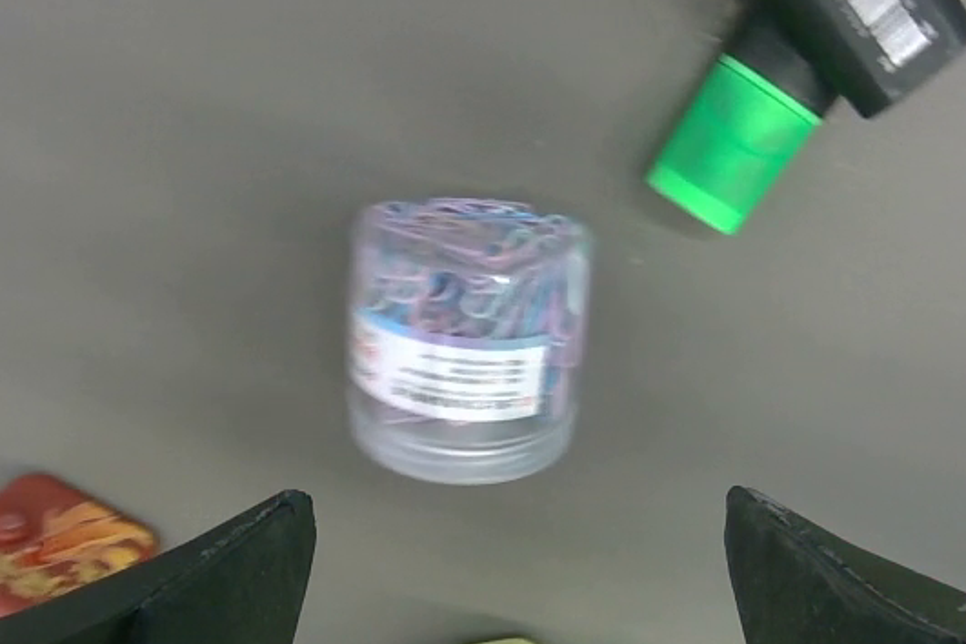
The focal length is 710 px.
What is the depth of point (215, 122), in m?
0.19
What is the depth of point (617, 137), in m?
0.18
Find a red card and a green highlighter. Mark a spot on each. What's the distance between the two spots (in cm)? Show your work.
Red card: pixel (39, 543), depth ≈ 24.0 cm
Green highlighter: pixel (763, 99), depth ≈ 15.6 cm
Offset across the image ≈ 24.5 cm
Depth offset = 24.0 - 15.6 = 8.4 cm
Distance = sqrt(offset across the image^2 + depth offset^2) = sqrt(24.5^2 + 8.4^2) = 25.9 cm
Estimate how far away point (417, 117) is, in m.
0.18
